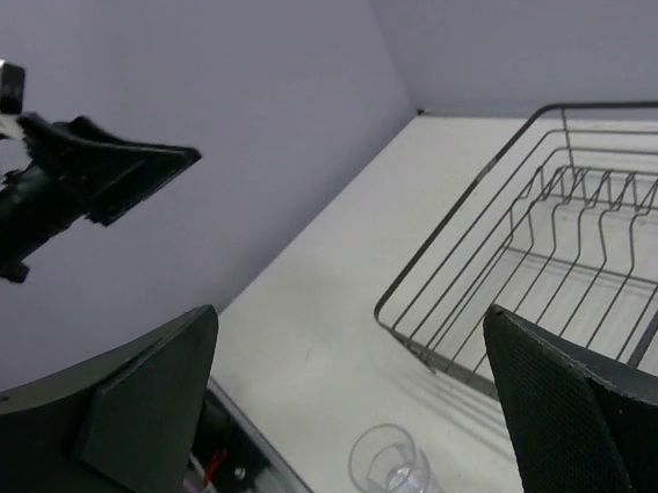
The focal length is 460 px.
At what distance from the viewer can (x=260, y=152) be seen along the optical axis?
0.88 metres

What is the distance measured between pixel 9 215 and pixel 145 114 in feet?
1.34

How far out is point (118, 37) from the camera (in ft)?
2.32

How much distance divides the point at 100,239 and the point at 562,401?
0.79 metres

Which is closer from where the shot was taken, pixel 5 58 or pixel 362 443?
pixel 362 443

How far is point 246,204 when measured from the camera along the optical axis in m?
0.89

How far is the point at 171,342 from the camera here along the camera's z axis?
11.1cm

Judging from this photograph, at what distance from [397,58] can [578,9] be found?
41.8 cm

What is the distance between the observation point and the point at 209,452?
23.56 inches

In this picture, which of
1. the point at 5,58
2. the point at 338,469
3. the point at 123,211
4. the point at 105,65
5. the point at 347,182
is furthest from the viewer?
the point at 347,182

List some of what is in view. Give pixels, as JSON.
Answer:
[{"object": "clear glass", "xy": [395, 471]}]

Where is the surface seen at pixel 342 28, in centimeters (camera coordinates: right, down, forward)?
(2.8, -44.0, 92.4)

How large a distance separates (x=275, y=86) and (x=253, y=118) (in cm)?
7.6

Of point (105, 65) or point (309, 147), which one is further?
point (309, 147)

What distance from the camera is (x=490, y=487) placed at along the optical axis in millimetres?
418

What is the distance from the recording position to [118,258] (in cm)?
78.0

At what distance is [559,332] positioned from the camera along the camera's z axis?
1.602 feet

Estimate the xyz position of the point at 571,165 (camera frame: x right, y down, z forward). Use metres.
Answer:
(0.357, -0.120, 0.654)
